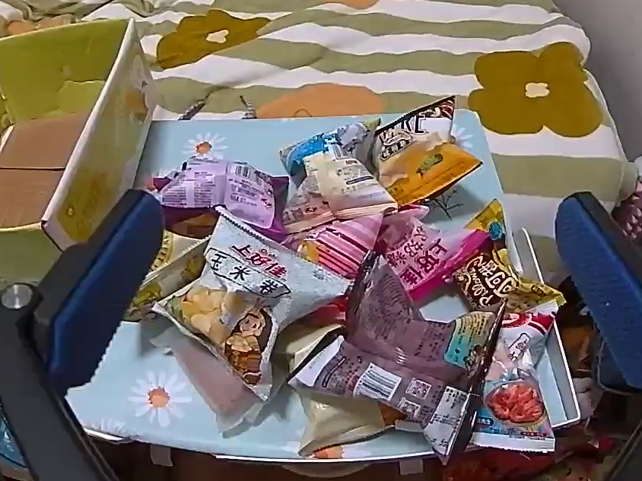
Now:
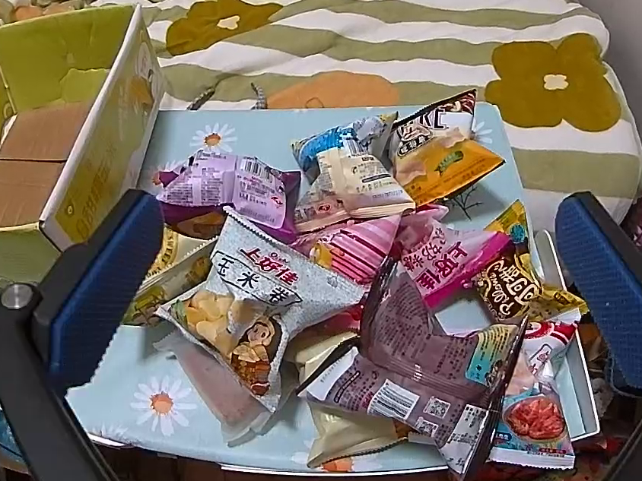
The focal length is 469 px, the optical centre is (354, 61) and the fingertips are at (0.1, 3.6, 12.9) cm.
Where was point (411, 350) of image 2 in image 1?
[393, 334]
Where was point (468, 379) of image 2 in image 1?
[446, 361]
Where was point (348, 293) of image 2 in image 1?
[333, 285]
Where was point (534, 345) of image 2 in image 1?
[512, 334]
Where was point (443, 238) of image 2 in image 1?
[424, 236]
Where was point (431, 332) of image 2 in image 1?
[411, 317]
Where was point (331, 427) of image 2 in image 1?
[320, 414]
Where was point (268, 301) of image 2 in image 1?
[259, 292]
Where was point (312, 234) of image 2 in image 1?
[299, 234]
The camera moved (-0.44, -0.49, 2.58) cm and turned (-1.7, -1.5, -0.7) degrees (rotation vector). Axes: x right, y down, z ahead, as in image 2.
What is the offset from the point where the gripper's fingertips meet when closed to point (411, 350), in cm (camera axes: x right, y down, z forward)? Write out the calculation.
Same point in image 1: (393, 334)
Lens distortion: too large to triangulate
Depth ≈ 22.6 cm
Right of the camera ≈ 3.2 cm
Down from the camera ≈ 16.3 cm
Offset = (right, down, depth) - fingertips = (3.2, 16.3, 22.6) - (0.1, 3.6, 12.9) = (3.1, 12.7, 9.7) cm
If I closed now, would that point be between the fingertips? no
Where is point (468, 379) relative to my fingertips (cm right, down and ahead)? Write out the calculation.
Same point in image 1: (446, 361)
Lens distortion: too large to triangulate
Depth ≈ 21.4 cm
Right of the camera ≈ 6.4 cm
Down from the camera ≈ 18.0 cm
Offset = (right, down, depth) - fingertips = (6.4, 18.0, 21.4) - (0.1, 3.6, 12.9) = (6.3, 14.4, 8.5) cm
If I closed now, would that point be between the fingertips? no
